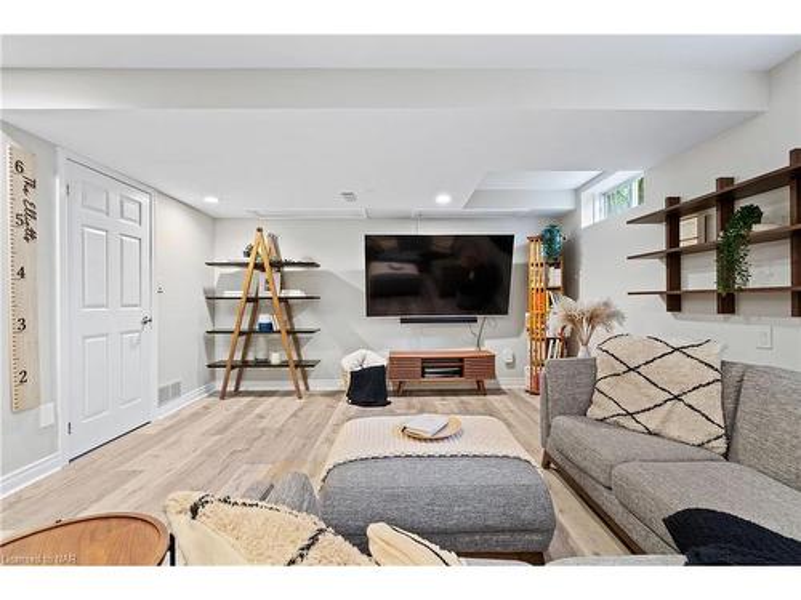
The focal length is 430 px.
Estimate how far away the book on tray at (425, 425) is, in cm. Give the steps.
Edge pixels: (402, 424), (446, 424)
Real size: about 21.4 cm
Size in the image = 446 - 402 = 44 px
Distance = focal length * real size / size in the image = 430 * 21.4 / 44 = 209.1 cm
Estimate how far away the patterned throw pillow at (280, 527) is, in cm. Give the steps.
Edge pixels: (177, 557), (371, 559)
Real size: about 26.2 cm
Size in the image = sqrt((371 - 177)^2 + (559 - 557)^2) = 194 px
Distance = focal length * real size / size in the image = 430 * 26.2 / 194 = 58.1 cm
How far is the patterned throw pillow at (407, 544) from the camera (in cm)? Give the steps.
Edge pixels: (369, 553), (455, 553)
Real size: about 12.6 cm
Size in the image = 455 - 369 = 86 px
Distance = focal length * real size / size in the image = 430 * 12.6 / 86 = 63.0 cm
